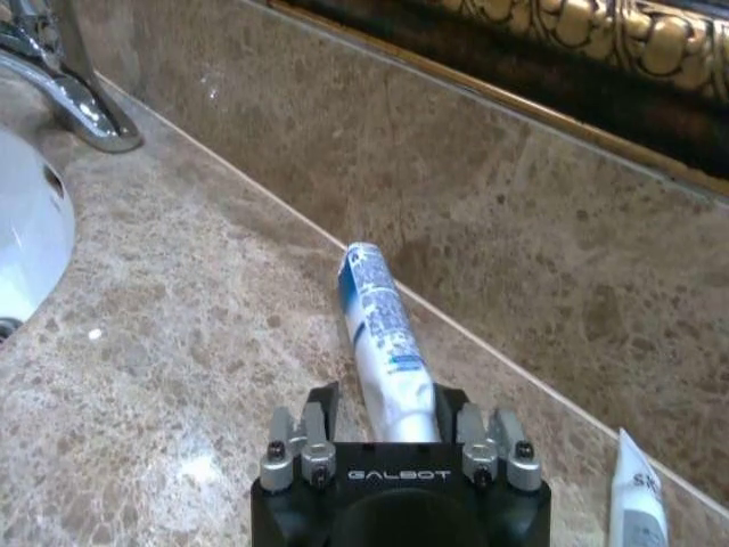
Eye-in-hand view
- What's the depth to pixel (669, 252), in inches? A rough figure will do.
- 8 inches
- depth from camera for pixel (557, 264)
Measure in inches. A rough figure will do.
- 9 inches
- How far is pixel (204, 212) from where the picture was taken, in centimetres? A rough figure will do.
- 33 centimetres
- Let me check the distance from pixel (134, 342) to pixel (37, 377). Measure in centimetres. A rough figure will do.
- 5 centimetres
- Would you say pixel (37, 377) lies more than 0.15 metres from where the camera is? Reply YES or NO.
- YES
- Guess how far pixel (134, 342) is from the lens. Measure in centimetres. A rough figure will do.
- 23 centimetres
